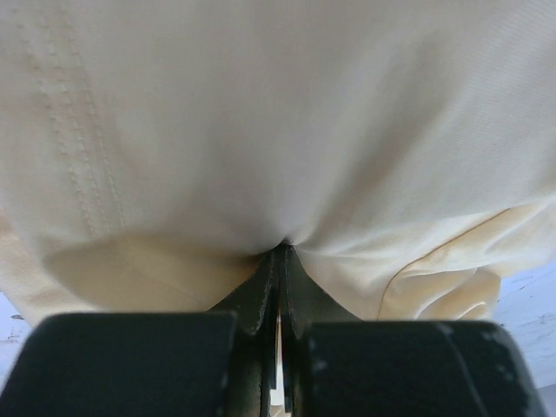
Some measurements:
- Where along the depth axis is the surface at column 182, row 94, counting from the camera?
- 91 millimetres
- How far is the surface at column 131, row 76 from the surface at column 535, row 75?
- 116 millimetres
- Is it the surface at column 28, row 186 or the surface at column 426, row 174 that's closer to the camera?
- the surface at column 28, row 186
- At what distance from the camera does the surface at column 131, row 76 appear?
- 87 millimetres
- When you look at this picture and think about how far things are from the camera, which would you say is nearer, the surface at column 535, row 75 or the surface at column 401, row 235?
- the surface at column 535, row 75
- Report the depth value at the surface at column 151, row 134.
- 98 millimetres
